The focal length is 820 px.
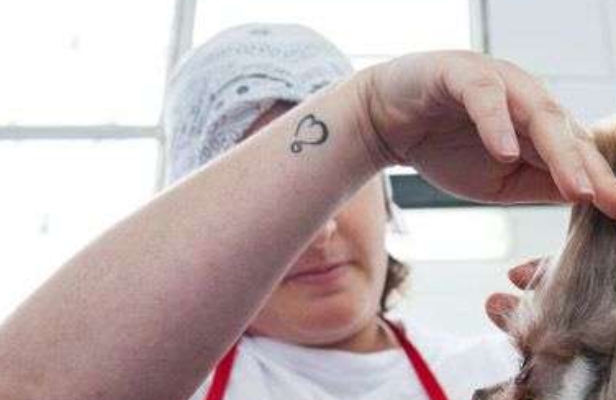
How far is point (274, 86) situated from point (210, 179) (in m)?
0.41

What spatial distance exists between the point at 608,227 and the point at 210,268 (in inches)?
9.6

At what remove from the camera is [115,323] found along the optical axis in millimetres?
508

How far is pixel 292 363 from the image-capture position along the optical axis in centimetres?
98

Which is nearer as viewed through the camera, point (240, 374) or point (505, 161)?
point (505, 161)

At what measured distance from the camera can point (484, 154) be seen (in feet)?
1.87

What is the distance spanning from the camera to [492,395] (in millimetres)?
503

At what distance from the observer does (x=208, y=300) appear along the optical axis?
1.68 feet

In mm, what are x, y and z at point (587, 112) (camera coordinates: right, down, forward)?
(778, -243, 2244)

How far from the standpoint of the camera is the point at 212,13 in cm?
263

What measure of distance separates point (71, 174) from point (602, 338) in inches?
85.0

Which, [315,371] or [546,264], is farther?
[315,371]

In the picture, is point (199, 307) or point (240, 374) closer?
point (199, 307)

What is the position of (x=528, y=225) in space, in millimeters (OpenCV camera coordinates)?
(509, 59, 1847)

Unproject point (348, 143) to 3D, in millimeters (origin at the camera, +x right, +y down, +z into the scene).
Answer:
(28, -36, 544)

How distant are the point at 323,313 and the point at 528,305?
0.47 meters

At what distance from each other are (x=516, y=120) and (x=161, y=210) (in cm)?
23

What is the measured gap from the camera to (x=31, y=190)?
2.43 m

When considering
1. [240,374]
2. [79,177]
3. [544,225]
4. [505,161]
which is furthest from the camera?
[79,177]

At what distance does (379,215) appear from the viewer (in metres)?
0.98

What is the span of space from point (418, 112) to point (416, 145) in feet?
0.12

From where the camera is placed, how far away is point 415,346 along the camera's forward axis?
3.41 ft

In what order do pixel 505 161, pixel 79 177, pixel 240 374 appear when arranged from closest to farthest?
pixel 505 161
pixel 240 374
pixel 79 177
